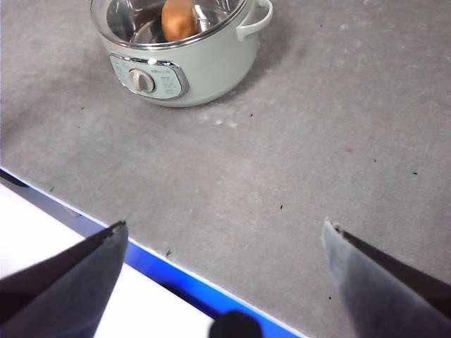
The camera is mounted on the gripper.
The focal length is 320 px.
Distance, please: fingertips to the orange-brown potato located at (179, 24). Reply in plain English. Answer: The separation between the fingertips and the orange-brown potato located at (179, 24) measures 44.3 cm.
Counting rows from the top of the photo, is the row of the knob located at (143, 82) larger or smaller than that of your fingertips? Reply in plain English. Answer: The row number is smaller for the knob located at (143, 82).
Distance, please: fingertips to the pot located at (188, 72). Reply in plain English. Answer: The separation between the fingertips and the pot located at (188, 72) measures 35.9 cm.
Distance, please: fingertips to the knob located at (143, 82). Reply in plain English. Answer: The separation between the fingertips and the knob located at (143, 82) measures 37.7 cm.
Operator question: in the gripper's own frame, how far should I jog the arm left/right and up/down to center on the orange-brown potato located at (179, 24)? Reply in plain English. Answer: The sideways and vertical offset from the gripper's axis to the orange-brown potato located at (179, 24) is 7.9 cm to the left and 10.1 cm up.
